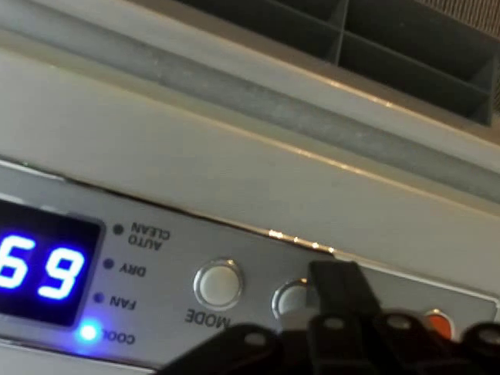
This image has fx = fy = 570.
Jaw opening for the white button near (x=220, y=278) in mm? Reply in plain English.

In reality, the white button near (x=220, y=278) is 14mm wide.

